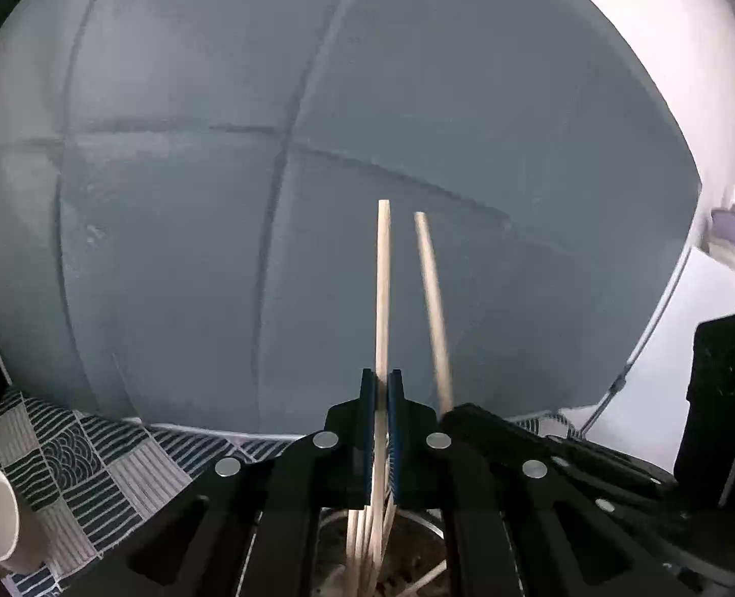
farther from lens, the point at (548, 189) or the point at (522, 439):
The point at (548, 189).
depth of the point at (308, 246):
9.1 in.
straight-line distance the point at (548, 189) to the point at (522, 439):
10.4 in.
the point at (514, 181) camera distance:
9.7 in.
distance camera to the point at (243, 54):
5.9 in.
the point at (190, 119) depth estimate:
6.3 in.
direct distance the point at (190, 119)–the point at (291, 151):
3.0 in.
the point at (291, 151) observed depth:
7.6 in.
